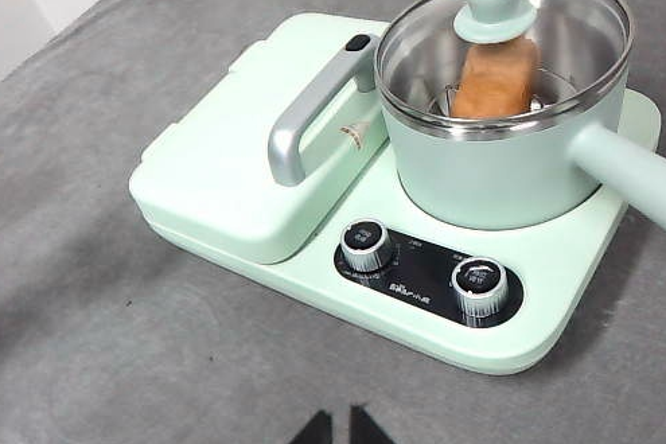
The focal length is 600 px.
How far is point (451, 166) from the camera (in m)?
0.379
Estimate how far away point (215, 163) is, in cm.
47.9
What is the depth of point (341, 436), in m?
0.409
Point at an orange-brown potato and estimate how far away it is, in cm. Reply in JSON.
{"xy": [495, 88], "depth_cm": 37.9}
